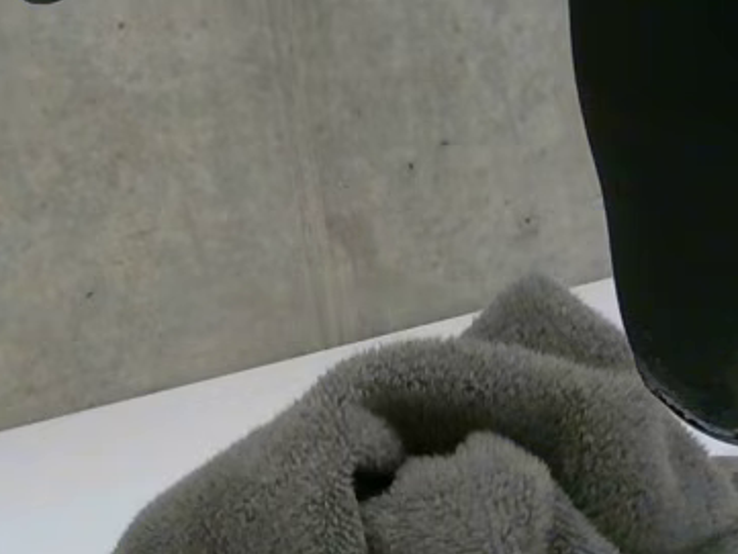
Input: How far is the point at <348, 158> from where the picture was taken (cm)? Number only.
Output: 72.9
Input: Could you estimate how far the point at <137, 244> is from the camera (cm)? Number only.
Output: 68.0
Input: how far away is the point at <260, 223> from the camera in this shot
Give it in cm. Number only.
Output: 71.3
